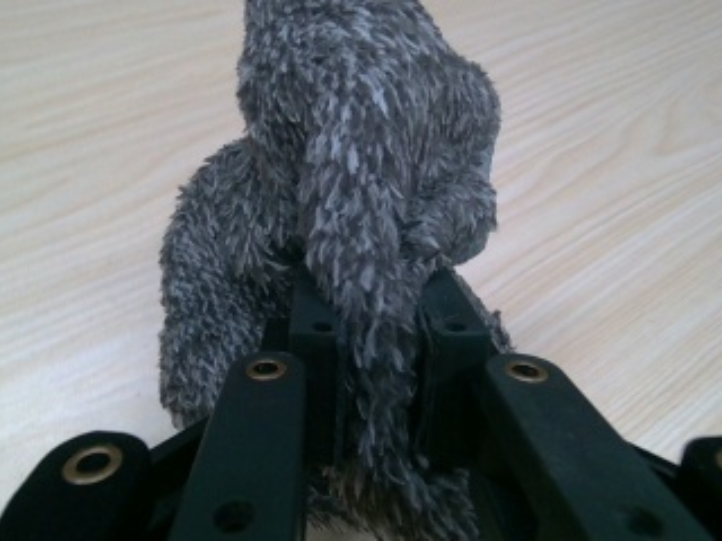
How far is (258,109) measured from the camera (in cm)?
10.3

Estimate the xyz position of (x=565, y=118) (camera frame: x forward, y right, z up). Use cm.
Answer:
(30.2, 12.2, 9.2)

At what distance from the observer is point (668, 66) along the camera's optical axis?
35.1 centimetres

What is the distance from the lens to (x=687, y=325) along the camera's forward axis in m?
0.222

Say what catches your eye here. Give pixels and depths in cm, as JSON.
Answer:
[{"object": "cloth", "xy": [355, 192], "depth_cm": 8.9}]

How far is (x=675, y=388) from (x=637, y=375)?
1.5cm

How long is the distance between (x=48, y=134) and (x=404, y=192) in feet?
0.761

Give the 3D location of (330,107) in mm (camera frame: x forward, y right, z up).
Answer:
(92, -6, 31)

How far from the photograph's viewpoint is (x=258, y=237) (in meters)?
0.114

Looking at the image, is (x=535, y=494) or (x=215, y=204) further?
(x=215, y=204)

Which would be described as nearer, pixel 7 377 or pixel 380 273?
pixel 380 273

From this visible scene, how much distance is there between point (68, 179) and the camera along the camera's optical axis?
0.227 metres

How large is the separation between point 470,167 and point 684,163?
9.04 inches

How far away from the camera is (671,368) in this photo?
0.684 ft

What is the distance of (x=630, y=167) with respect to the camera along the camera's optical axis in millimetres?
282

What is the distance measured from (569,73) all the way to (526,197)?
0.129 m

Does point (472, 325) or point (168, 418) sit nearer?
point (472, 325)

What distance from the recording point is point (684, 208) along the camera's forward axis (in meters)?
0.267
